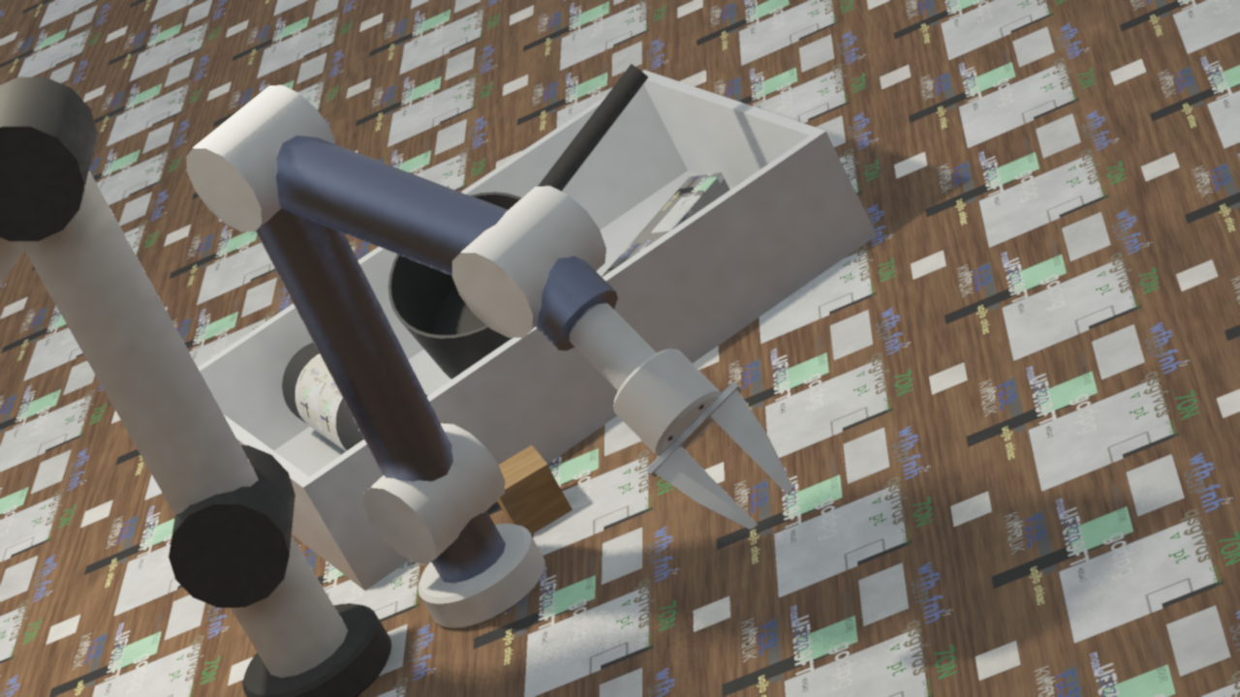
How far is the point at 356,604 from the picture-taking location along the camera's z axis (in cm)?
302.0

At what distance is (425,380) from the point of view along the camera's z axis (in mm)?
3448

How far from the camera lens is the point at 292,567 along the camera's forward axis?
2.931 metres

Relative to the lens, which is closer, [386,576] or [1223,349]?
[1223,349]

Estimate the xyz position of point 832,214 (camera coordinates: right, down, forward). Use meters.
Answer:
(0.202, -0.127, 3.239)

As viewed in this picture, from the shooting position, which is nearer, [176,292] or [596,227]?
[596,227]

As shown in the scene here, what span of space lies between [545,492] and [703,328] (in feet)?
0.846

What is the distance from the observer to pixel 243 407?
344.7cm

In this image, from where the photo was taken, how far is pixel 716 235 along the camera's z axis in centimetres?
319.1

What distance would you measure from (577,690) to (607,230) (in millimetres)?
874

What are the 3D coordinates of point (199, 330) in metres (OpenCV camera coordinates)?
(-0.476, -0.020, 3.861)

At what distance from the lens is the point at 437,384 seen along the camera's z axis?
3426 millimetres

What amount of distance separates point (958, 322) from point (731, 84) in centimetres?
79.5

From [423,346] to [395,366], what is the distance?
401mm

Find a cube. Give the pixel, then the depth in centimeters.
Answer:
(531,492), 304.8 centimeters

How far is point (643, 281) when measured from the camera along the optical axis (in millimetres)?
3169

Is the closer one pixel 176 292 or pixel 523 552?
pixel 523 552

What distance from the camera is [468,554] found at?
2.952 meters
